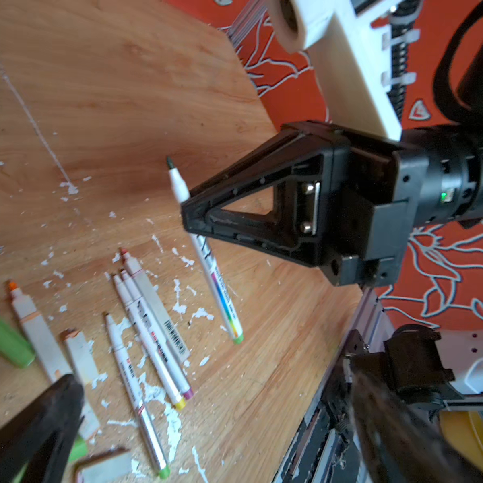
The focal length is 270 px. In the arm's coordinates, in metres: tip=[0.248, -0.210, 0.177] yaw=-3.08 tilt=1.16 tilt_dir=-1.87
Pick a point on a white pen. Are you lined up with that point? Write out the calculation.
White pen: at (214, 276)
Where the gripper would land, going straight down: (70, 404)
Error right in the image ≈ 0.035 m
Error up in the image ≈ 0.063 m
Image right, in the arm's axes = (cos(yaw), sin(yaw)) = (cos(-3.08), sin(-3.08)) = (-0.998, -0.062)
Image up, in the arm's axes = (-sin(yaw), cos(yaw)) = (0.062, -0.998)
Move = error right * image right + error up * image up = 0.035 * (-0.998, -0.062) + 0.063 * (0.062, -0.998) = (-0.031, -0.065) m
Goal = tip + move = (0.248, -0.210) + (-0.031, -0.065) = (0.217, -0.275) m
Distance to move = sqrt((-0.031)^2 + (-0.065)^2) = 0.072 m
Lined up (within 0.02 m)? 0.072 >= 0.02, so no
